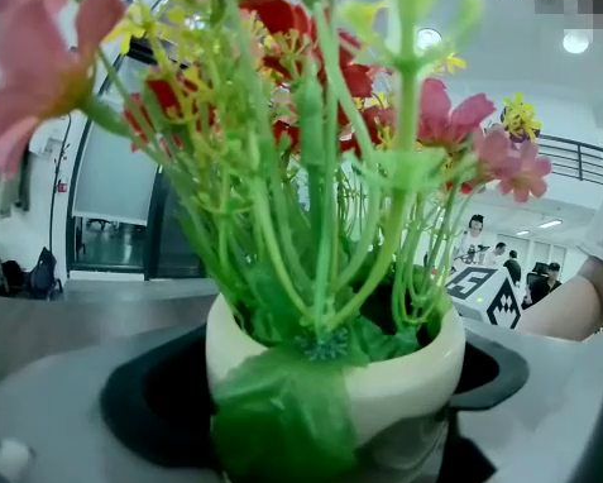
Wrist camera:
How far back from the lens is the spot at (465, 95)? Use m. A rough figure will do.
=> 2.58
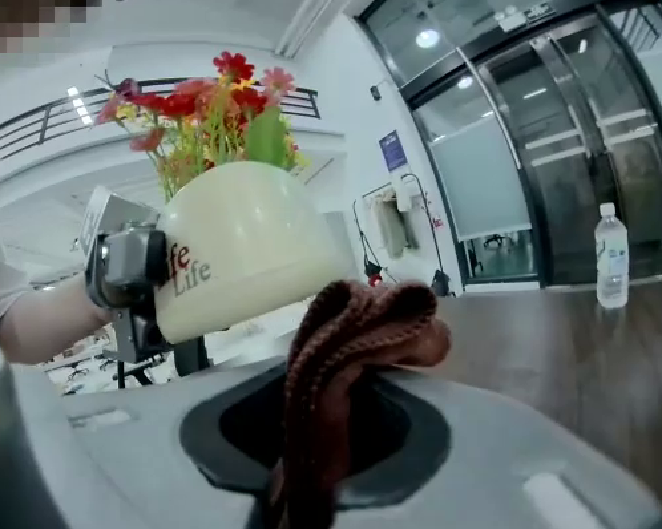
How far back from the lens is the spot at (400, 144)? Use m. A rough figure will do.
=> 2.15
